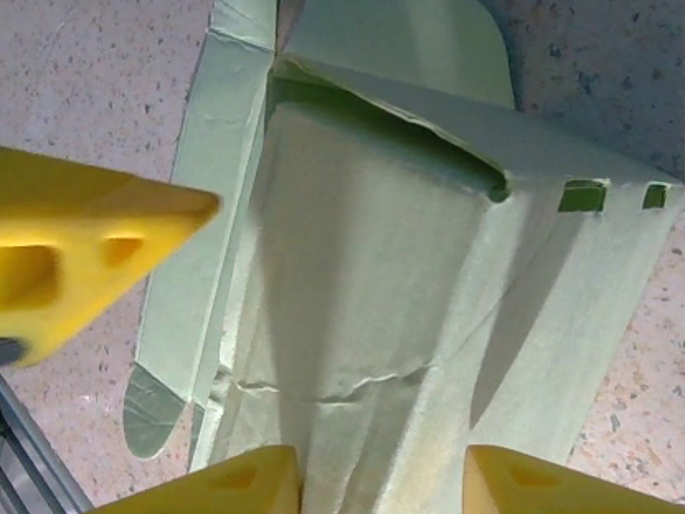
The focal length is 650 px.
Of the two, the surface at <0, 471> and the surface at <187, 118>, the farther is the surface at <0, 471>.
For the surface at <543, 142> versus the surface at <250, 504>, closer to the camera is the surface at <250, 504>.
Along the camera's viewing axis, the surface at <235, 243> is 0.25m out.
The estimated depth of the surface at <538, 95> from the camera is 0.17m.
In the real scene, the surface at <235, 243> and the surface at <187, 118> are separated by 0.06m, point to point.
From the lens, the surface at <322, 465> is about 0.09m away.
